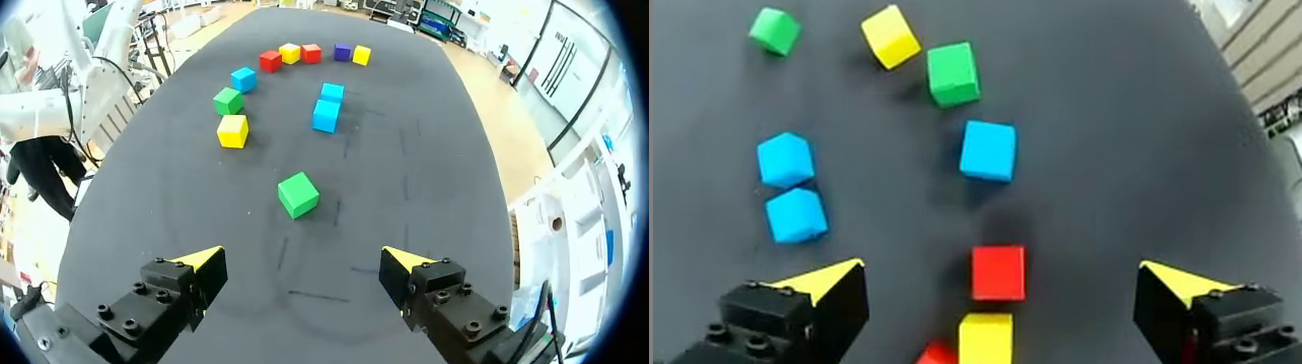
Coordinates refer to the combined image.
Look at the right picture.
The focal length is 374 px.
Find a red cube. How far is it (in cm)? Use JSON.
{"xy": [999, 274], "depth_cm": 20.4}
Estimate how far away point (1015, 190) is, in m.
0.246
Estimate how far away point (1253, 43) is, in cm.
52.4
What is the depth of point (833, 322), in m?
0.078
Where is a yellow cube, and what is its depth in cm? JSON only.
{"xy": [985, 341], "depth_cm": 19.3}
